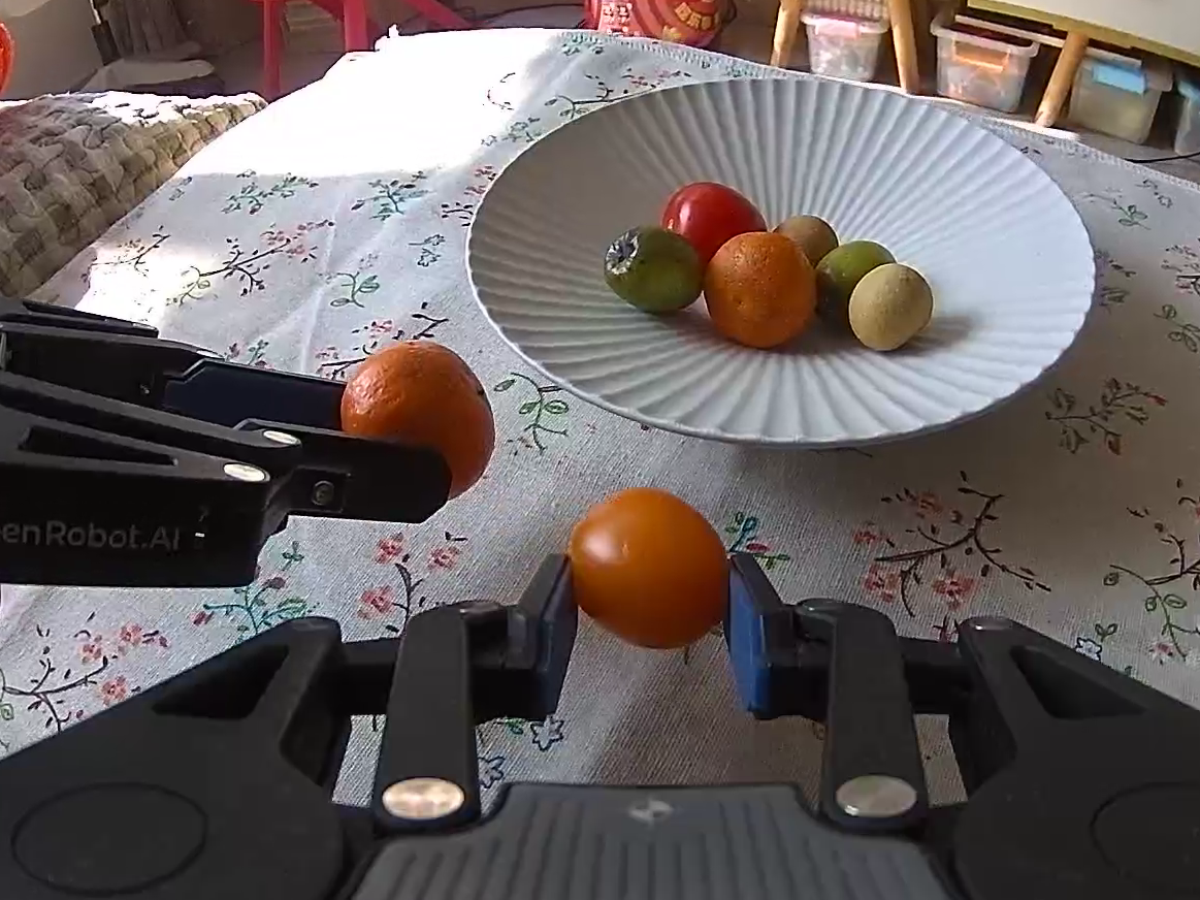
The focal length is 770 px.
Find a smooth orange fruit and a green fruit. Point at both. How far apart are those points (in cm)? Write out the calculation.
Smooth orange fruit: pixel (650, 568), depth ≈ 13.2 cm
Green fruit: pixel (652, 268), depth ≈ 23.4 cm
Difference across the image ≈ 6.9 cm
Depth difference = 23.4 - 13.2 = 10.2 cm
Distance = sqrt(difference across the image^2 + depth difference^2) = sqrt(6.9^2 + 10.2^2) = 12.3 cm
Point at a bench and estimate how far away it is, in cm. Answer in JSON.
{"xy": [1171, 521], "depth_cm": 19.6}
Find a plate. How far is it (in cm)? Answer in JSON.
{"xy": [965, 191], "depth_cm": 26.9}
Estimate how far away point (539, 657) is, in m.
0.097
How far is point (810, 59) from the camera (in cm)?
118.0
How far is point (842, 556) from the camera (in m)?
0.197
